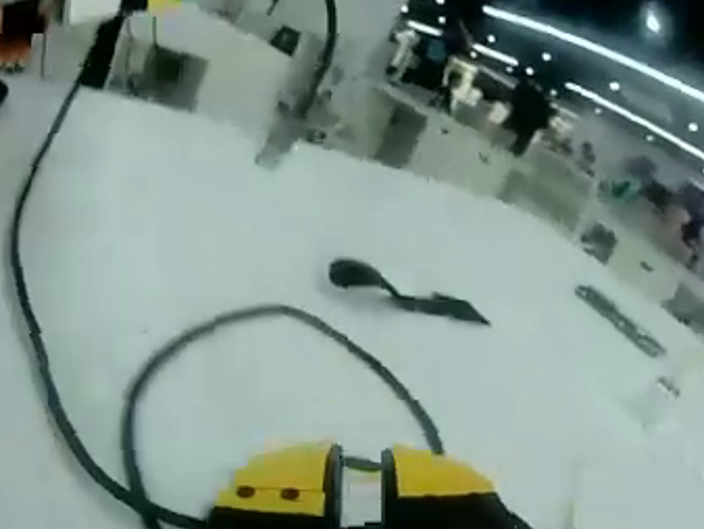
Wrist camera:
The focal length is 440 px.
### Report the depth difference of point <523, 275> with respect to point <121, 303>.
Approximately 304 millimetres

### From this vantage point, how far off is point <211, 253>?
Approximately 254 millimetres

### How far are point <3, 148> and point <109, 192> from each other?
Approximately 94 millimetres

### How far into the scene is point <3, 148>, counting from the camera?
Approximately 228 millimetres

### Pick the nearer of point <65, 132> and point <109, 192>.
Point <109, 192>

